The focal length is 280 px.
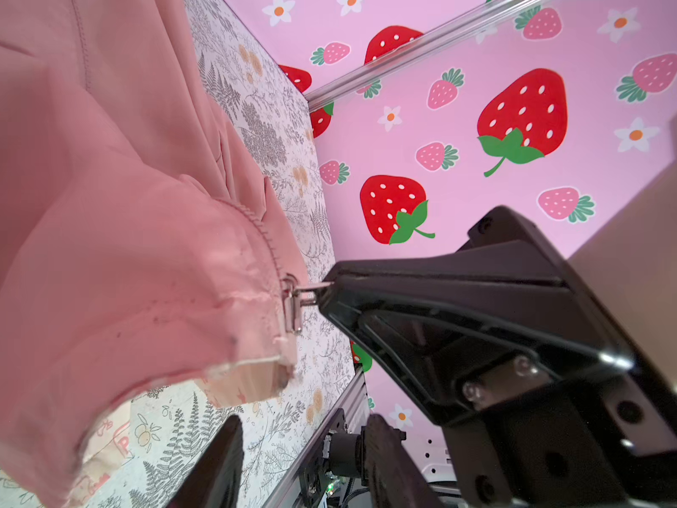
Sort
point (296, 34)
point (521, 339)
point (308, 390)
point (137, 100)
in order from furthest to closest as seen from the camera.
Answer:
point (296, 34)
point (308, 390)
point (137, 100)
point (521, 339)

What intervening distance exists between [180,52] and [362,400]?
0.739m

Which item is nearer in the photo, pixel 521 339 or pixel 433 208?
pixel 521 339

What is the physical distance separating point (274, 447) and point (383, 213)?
22.28 inches

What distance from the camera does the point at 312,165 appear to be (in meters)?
0.718

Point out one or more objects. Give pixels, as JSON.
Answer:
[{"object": "slider", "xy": [292, 305]}, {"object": "hem", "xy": [248, 363]}]

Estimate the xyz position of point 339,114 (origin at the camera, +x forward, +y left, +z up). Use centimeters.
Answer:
(81.6, 0.3, 36.1)

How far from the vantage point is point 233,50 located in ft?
1.518

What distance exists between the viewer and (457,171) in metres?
0.716

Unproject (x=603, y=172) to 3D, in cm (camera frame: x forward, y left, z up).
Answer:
(63.1, -51.4, 14.8)

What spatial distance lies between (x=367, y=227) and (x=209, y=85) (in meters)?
0.498

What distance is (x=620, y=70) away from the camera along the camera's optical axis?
62.9 cm

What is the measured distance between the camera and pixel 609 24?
63.7 cm

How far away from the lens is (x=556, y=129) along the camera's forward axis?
657 mm

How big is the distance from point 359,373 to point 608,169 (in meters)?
0.662

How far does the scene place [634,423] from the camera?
82 mm

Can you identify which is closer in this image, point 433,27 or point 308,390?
point 308,390

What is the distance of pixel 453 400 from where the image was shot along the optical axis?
10.5cm
